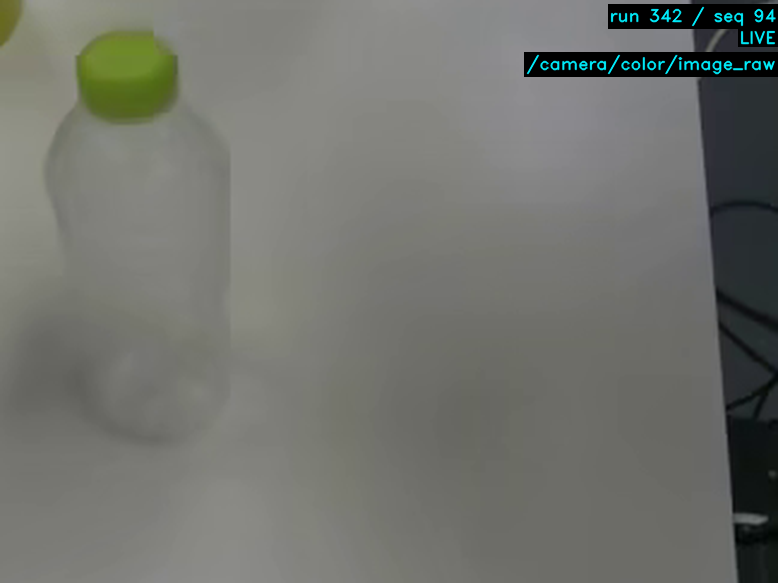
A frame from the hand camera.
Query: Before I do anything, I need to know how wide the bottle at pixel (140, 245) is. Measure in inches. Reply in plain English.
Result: Around 2.5 inches across.
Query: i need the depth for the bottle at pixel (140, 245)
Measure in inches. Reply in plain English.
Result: It's 12.9 inches away.
